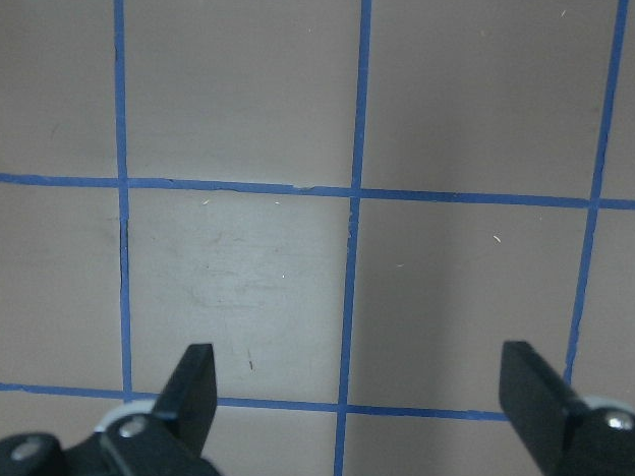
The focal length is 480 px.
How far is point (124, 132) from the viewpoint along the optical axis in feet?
1.592

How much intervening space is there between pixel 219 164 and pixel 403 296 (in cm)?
23.5

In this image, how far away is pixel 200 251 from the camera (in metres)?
0.503

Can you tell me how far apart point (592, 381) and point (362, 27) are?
43.9 centimetres

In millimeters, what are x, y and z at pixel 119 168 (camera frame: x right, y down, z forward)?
(-204, -72, 492)

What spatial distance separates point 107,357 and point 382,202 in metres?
0.345

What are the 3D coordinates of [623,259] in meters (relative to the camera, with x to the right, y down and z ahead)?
(0.312, 0.022, 0.481)

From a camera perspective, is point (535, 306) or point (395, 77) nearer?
point (395, 77)

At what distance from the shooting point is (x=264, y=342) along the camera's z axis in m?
0.517

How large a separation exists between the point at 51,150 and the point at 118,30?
0.140m

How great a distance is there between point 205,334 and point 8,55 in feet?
1.136

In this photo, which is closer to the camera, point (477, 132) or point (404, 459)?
point (477, 132)

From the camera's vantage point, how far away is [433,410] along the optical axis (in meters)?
0.520

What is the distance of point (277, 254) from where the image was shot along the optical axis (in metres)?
0.499

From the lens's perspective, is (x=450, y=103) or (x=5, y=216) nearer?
(x=450, y=103)

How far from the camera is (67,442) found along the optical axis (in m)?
0.549

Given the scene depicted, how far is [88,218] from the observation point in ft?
1.649

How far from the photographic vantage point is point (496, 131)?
46.6cm

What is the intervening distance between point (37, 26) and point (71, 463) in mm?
508

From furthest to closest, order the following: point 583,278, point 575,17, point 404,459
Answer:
point 404,459, point 583,278, point 575,17

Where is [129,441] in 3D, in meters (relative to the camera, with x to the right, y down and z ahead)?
(-0.037, 0.040, 0.094)

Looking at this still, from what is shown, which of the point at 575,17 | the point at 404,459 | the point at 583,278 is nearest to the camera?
the point at 575,17

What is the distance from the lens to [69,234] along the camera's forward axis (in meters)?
0.507
